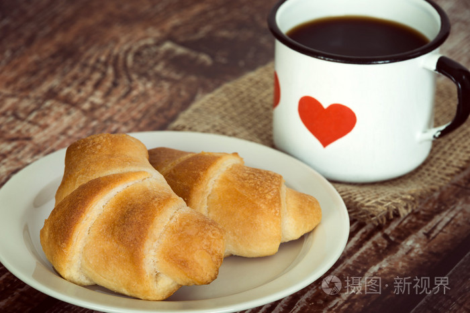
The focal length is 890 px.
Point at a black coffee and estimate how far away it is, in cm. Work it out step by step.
Pixel: (357, 36)
Edge pixels: (286, 33), (428, 40)
Apparent size = sqrt((428 - 286)**2 + (40 - 33)**2) = 142 px
Actual size ~ 7.6 cm
Depth = focal length * actual size / apparent size = 890 * 7.6 / 142 = 47.6 cm
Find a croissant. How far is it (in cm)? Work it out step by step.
Pixel: (127, 224)
Edge pixels: (64, 177), (207, 283)
Apparent size = sqrt((207 - 64)**2 + (283 - 177)**2) = 178 px
Actual size ~ 7.6 cm
Depth = focal length * actual size / apparent size = 890 * 7.6 / 178 = 38.0 cm
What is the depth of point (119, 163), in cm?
40.2
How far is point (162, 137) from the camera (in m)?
0.478
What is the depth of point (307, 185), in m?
0.443
